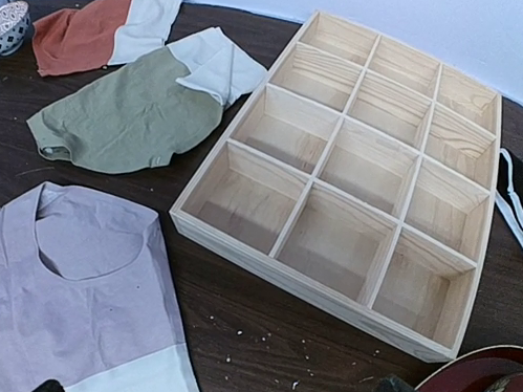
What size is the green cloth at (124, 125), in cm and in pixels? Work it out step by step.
Real size ≈ 17.3 cm
Opposite edges: (60, 160), (192, 90)
Size in pixels = √((192 − 60)² + (160 − 90)²) = 149 px
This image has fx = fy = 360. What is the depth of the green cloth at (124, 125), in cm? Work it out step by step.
Distance from the camera = focal length × real size / size in pixels = 360 × 17.3 / 149 = 41.8 cm
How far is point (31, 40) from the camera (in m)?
0.500
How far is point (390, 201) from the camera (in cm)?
33.5
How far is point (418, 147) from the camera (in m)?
0.325
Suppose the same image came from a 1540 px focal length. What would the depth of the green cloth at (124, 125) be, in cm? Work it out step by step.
Distance from the camera = focal length × real size / size in pixels = 1540 × 17.3 / 149 = 178.8 cm
